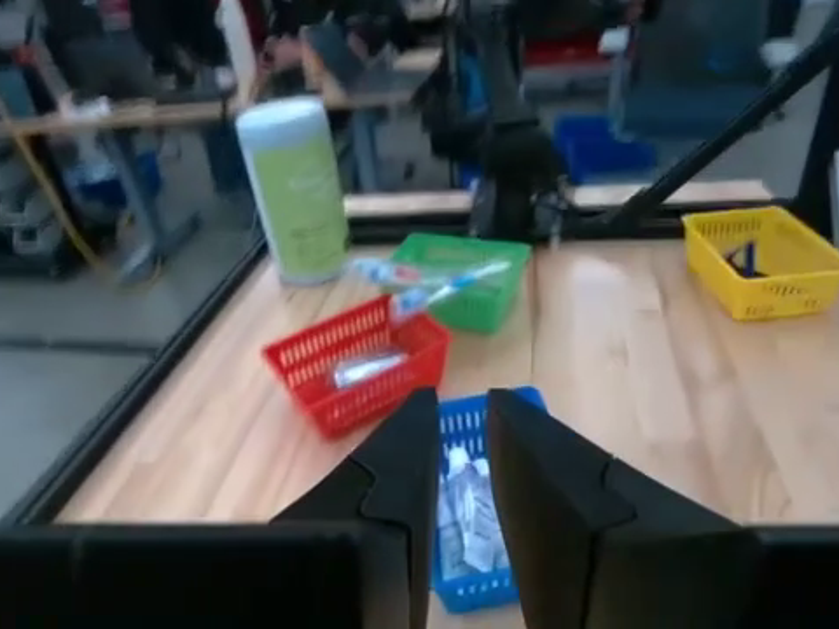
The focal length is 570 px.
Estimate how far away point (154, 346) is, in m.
2.241
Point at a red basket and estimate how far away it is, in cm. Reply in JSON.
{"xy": [359, 332], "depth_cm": 58.9}
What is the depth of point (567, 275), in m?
0.689
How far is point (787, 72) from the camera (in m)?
0.612
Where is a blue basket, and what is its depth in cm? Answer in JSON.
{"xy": [471, 593], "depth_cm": 33.3}
